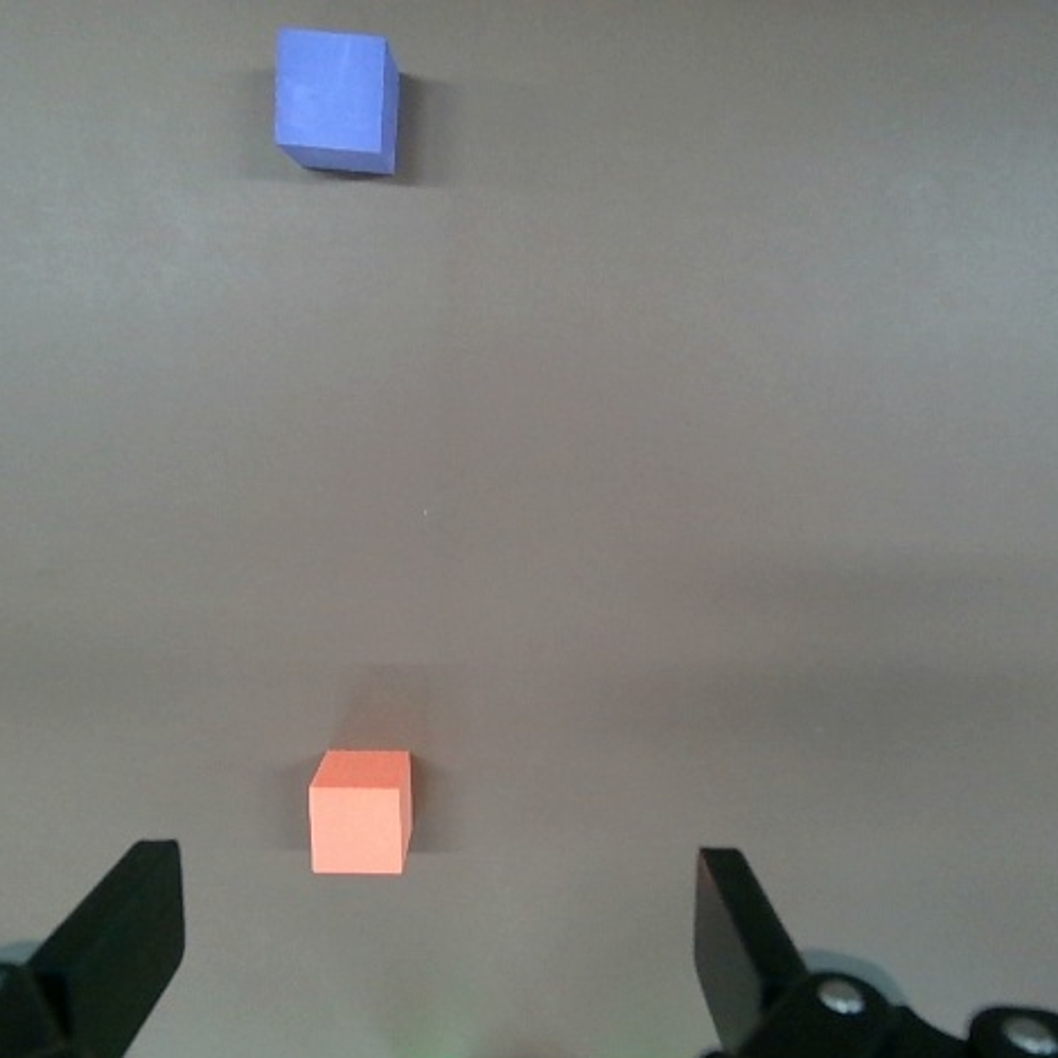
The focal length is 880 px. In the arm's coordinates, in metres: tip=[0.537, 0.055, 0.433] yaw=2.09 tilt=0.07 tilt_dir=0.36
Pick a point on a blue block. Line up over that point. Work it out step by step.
Blue block: at (334, 113)
Going straight down, the gripper lands at: (489, 511)
Offset right in the image: about -0.083 m
Offset up in the image: about 0.235 m
Image right, in the arm's axes = (cos(yaw), sin(yaw)) = (cos(2.09), sin(2.09)) = (-0.496, 0.868)
Image up, in the arm's axes = (-sin(yaw), cos(yaw)) = (-0.868, -0.496)
Move = offset right * image right + offset up * image up = -0.083 * (-0.496, 0.868) + 0.235 * (-0.868, -0.496) = (-0.163, -0.189) m
New position = tip + move = (0.537, 0.055) + (-0.163, -0.189) = (0.374, -0.134) m
Length of the move = sqrt((-0.163)^2 + (-0.189)^2) = 0.250 m
Lined up to begin with (within 0.02 m)? 0.250 >= 0.02, so no
